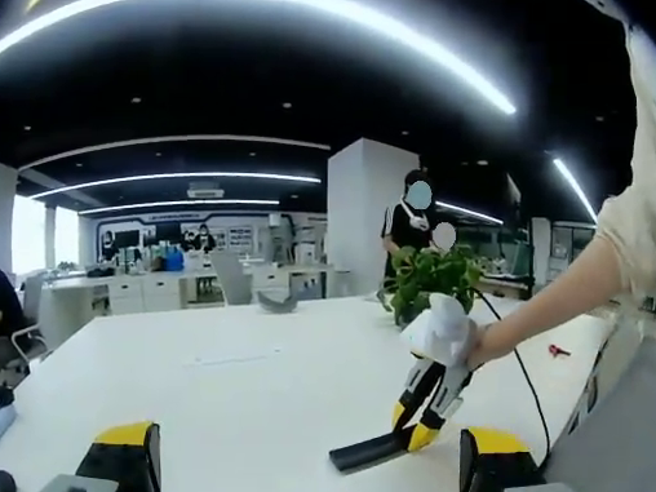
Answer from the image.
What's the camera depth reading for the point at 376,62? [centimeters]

198

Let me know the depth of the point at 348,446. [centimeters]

28

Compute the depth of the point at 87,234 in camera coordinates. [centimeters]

392

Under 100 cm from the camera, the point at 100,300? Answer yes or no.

No

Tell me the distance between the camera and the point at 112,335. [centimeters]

64

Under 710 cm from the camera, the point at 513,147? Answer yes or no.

Yes

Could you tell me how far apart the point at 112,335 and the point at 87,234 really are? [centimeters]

532

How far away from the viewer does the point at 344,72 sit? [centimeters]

215

